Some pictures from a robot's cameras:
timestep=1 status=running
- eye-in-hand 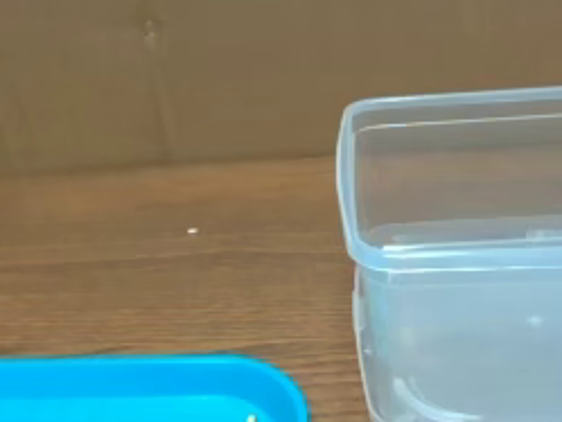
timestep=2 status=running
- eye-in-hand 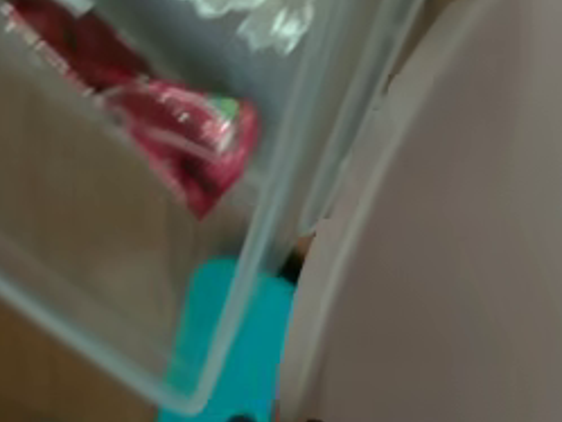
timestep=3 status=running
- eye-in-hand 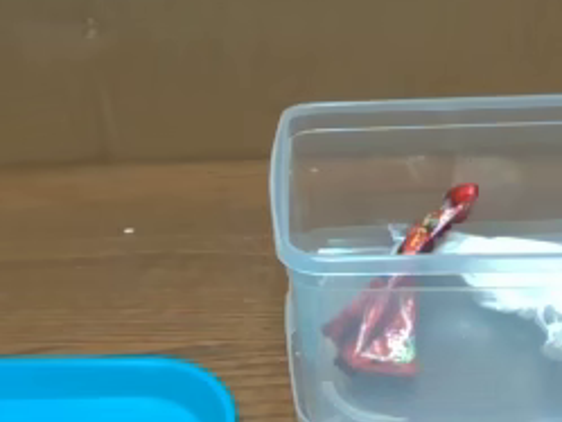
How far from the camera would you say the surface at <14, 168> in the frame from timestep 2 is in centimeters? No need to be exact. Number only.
46
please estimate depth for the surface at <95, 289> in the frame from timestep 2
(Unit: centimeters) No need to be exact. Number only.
51
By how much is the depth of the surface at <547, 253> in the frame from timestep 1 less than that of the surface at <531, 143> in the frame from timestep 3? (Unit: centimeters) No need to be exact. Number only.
15
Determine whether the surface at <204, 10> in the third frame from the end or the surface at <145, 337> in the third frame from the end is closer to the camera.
surface at <145, 337> in the third frame from the end
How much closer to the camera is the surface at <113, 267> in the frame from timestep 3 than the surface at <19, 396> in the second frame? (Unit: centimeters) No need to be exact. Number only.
29
